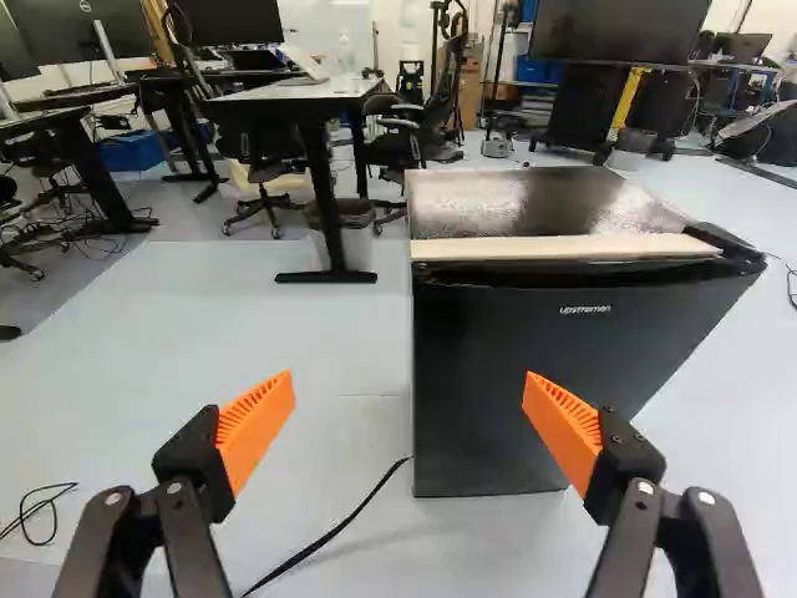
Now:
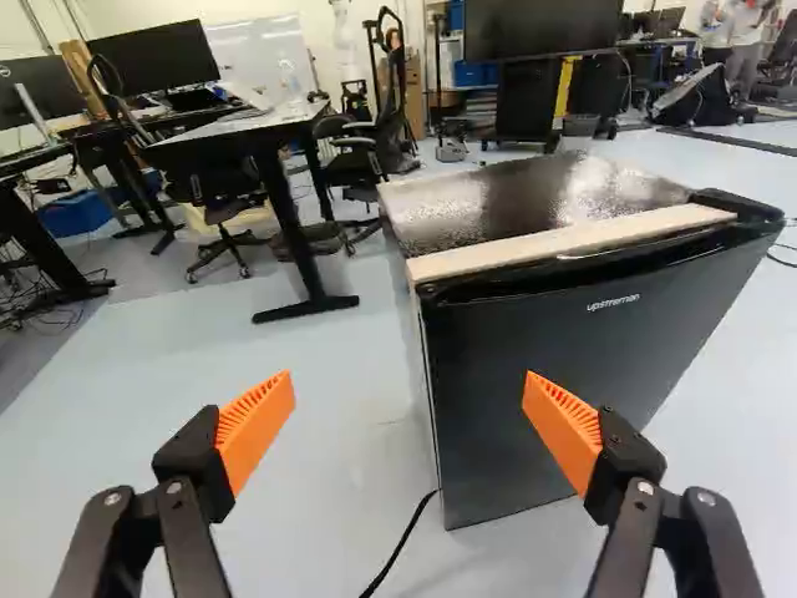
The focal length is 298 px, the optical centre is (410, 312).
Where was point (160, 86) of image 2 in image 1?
[225, 41]
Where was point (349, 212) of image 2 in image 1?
[383, 192]
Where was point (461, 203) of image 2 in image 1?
[474, 198]
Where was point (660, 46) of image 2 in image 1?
[738, 72]
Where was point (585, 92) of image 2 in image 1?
[648, 108]
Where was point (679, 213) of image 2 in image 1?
[667, 240]
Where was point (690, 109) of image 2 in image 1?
[756, 143]
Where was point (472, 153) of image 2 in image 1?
[517, 152]
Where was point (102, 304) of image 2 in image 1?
[143, 241]
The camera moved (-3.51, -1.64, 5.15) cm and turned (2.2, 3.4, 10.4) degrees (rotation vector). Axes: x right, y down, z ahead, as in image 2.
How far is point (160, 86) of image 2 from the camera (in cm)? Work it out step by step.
In image 1: (225, 41)
Lens distortion: too large to triangulate
Depth ≈ 144.0 cm
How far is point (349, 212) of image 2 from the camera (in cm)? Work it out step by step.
In image 1: (383, 192)
Lens distortion: small
Corrected for the turn = (383, 192) rotated by (-2.2, -3.4, -10.4) degrees = (345, 212)
Parallax in x = 345 - 349 = -4 px, too small to triangulate
Depth ≈ 260.1 cm
